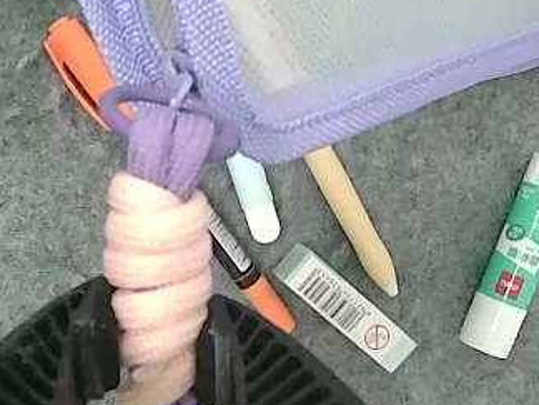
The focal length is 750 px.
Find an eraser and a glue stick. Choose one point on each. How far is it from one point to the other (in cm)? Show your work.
Eraser: pixel (335, 304), depth ≈ 27.9 cm
Glue stick: pixel (519, 229), depth ≈ 29.5 cm
Offset in the image plane ≈ 8.0 cm
Depth offset = 29.5 − 27.9 = 1.6 cm
Total distance = √(offset in the image plane² + depth offset²) = √(8.0² + 1.6²) = 8.2 cm
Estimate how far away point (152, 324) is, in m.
0.122
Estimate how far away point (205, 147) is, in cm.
12.3
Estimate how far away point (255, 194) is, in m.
0.274
